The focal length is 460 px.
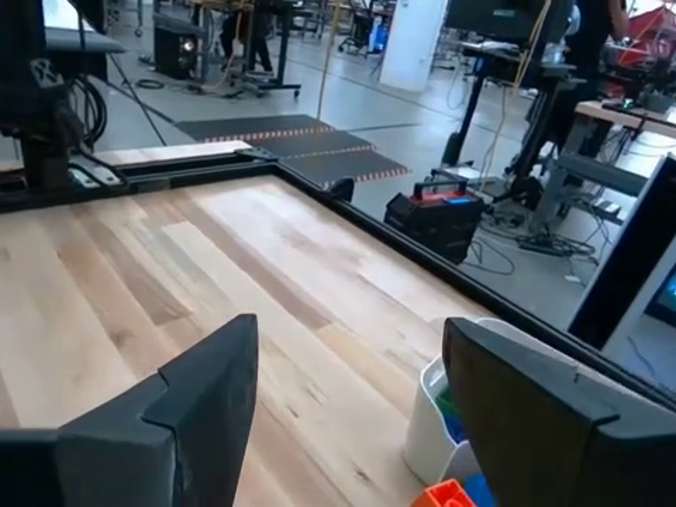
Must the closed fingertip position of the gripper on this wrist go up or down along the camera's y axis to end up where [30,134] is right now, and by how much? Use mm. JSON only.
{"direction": "up", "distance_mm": 171}

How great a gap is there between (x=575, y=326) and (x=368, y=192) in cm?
172.2

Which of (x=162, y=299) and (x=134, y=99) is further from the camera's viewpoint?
(x=134, y=99)

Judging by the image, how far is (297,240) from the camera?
2.128 ft

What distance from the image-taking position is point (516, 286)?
2386 mm

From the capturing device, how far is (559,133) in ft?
10.314

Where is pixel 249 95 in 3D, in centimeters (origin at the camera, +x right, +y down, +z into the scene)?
(-92.7, -165.5, 474.6)

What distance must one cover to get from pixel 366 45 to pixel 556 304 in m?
4.570

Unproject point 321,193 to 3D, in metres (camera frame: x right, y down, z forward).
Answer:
(-0.028, -0.099, 0.765)

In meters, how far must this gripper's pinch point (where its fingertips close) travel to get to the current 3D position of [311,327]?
0.385

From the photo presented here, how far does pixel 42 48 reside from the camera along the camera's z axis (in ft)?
1.703

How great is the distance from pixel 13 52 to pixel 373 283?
50.4cm

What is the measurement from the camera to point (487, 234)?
113.71 inches

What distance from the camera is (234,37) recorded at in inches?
182.52

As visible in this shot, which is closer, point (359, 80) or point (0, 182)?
point (0, 182)

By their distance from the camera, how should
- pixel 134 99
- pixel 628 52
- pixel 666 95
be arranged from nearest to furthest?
pixel 666 95
pixel 628 52
pixel 134 99

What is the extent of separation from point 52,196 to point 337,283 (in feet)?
1.315

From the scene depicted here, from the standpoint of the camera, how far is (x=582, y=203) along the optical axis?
3032mm

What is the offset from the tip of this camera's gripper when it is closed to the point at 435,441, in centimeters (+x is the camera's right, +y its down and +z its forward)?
(6.5, 11.5, 21.9)

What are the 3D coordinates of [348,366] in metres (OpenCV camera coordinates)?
(0.010, 0.111, 0.449)

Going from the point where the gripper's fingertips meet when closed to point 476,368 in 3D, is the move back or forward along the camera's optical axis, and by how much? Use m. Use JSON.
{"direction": "back", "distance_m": 0.019}

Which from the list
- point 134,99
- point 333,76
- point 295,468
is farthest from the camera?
point 333,76

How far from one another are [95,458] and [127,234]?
1.935ft

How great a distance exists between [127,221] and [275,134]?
10.785 feet

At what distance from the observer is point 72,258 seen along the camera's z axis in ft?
1.661

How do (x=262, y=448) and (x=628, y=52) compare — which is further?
(x=628, y=52)

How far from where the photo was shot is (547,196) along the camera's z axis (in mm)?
3077
